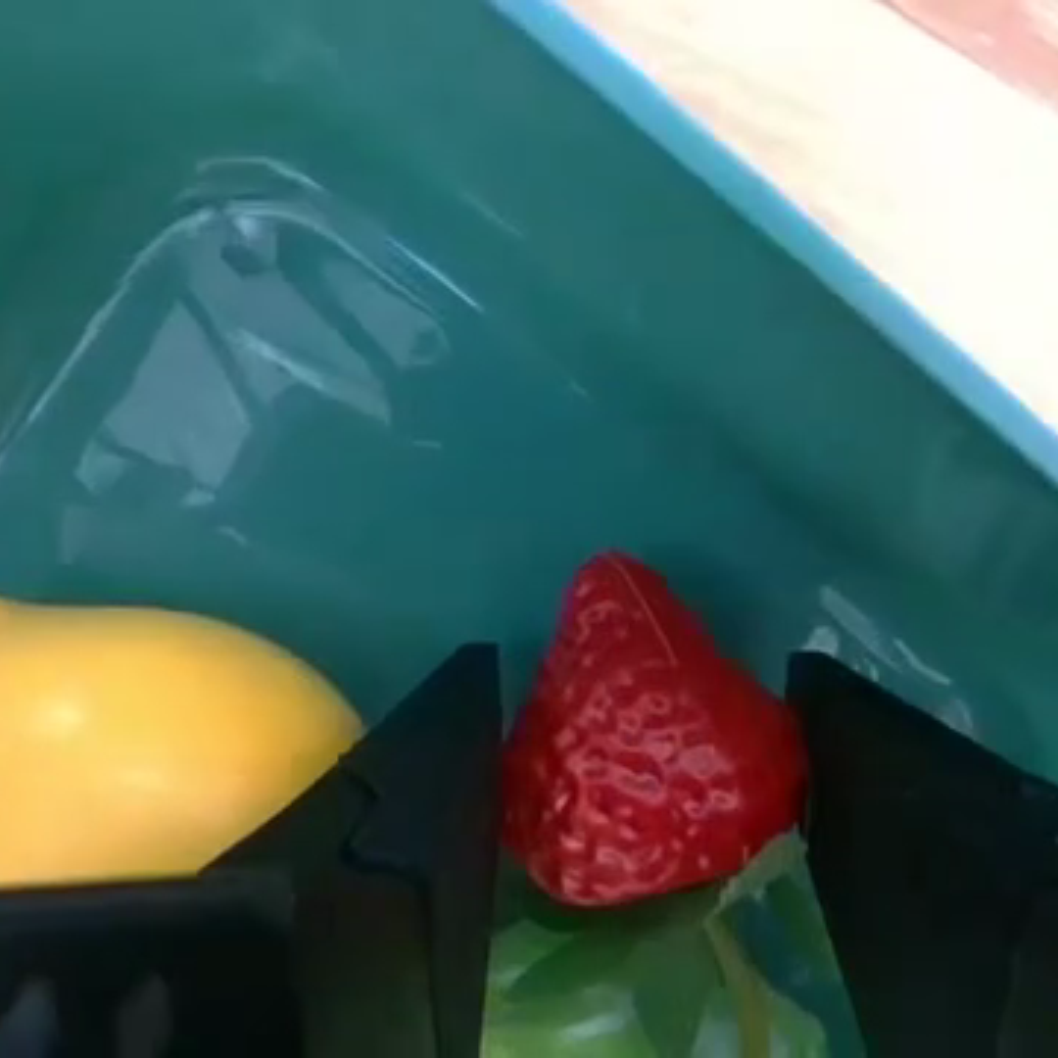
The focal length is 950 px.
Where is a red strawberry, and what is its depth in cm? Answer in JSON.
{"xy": [653, 759], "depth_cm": 8.4}
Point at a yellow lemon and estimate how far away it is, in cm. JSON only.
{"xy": [119, 730], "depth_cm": 8.3}
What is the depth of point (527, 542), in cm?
11.3
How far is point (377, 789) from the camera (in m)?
0.072
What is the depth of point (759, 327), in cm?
11.0
